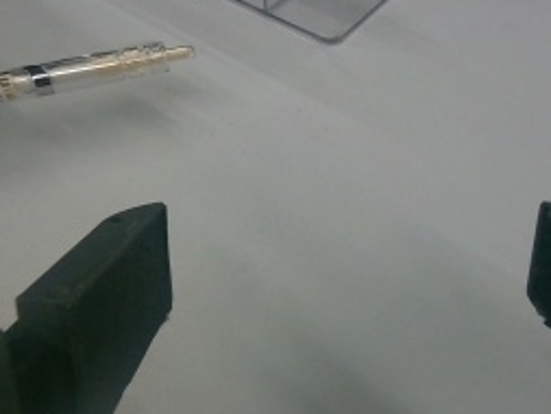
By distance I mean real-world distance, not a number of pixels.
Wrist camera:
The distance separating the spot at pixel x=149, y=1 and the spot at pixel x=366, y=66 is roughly 5 in.
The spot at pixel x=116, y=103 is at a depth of 8 in.
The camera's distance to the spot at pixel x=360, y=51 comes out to 9 in.
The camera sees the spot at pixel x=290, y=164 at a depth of 8 in.
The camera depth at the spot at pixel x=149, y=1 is 10 in.
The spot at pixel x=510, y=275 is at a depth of 6 in.
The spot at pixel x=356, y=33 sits 9 in from the camera.
